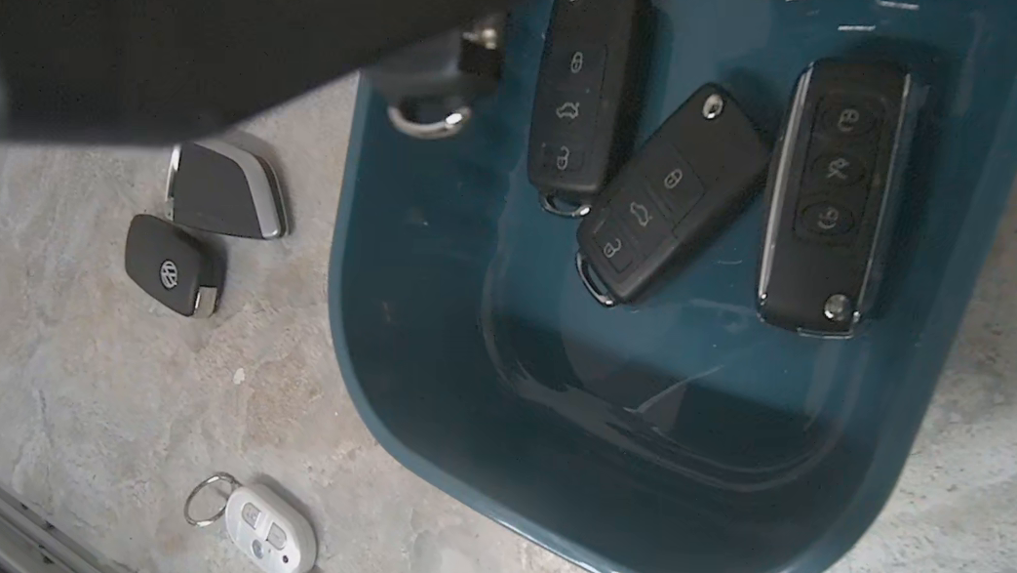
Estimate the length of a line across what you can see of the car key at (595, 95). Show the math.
True size: about 3.4 cm
Opposite edges: (537, 84), (636, 104)
Size in the image = sqrt((636 - 537)^2 + (104 - 84)^2) = 101 px
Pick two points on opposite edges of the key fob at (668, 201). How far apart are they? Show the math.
True size: about 3.5 cm
Opposite edges: (628, 161), (708, 241)
Size in the image = sqrt((708 - 628)^2 + (241 - 161)^2) = 113 px
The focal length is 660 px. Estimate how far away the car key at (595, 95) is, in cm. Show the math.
Distance = focal length * true size / size in the image = 660 * 3.4 / 101 = 22.2 cm
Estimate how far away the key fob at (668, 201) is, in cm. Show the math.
Distance = focal length * true size / size in the image = 660 * 3.5 / 113 = 20.4 cm
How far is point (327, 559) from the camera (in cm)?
31.0
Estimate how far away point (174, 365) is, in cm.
35.8
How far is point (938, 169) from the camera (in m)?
0.178
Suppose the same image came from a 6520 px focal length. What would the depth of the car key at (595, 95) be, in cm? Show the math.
Distance = focal length * true size / size in the image = 6520 * 3.4 / 101 = 219.5 cm
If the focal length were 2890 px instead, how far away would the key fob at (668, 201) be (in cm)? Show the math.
Distance = focal length * true size / size in the image = 2890 * 3.5 / 113 = 89.5 cm
